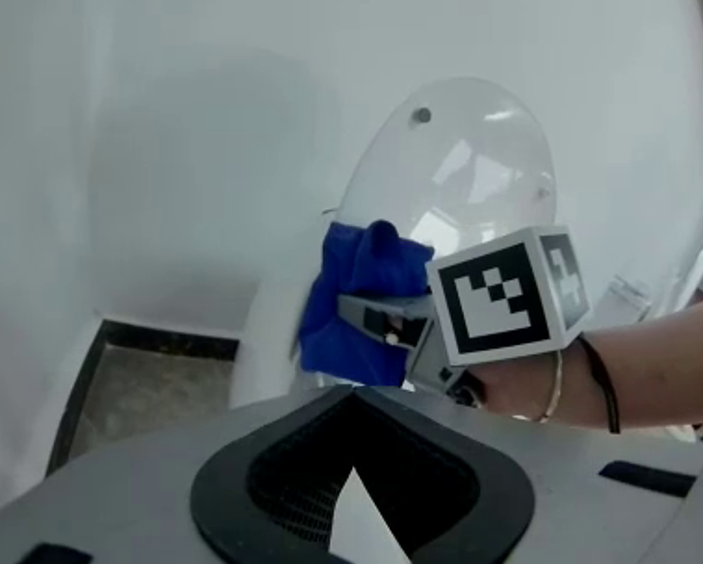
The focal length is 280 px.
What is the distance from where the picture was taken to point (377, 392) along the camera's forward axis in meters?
0.105

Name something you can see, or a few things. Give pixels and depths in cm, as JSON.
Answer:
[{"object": "lid", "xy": [472, 160], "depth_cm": 31.5}, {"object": "cloth", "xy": [329, 334], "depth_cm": 26.5}]

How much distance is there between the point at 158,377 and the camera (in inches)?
25.35

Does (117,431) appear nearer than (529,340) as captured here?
No

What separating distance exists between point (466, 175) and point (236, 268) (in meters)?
0.505

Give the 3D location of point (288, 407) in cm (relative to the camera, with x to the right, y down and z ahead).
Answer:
(-2.2, 4.4, 9.4)

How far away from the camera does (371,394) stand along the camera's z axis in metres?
0.103

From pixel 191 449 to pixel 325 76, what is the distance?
22.12 inches

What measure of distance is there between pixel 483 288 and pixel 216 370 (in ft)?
2.595

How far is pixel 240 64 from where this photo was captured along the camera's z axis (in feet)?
1.252

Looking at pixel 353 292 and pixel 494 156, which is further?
pixel 494 156

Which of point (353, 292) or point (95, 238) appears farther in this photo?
point (95, 238)

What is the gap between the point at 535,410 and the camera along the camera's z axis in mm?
165

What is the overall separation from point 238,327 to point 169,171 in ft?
1.364

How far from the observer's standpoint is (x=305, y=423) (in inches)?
3.29

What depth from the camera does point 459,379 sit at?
0.177 meters

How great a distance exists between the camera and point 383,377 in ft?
0.800

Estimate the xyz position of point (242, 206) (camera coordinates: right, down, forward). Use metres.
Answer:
(-0.224, -0.151, 0.533)
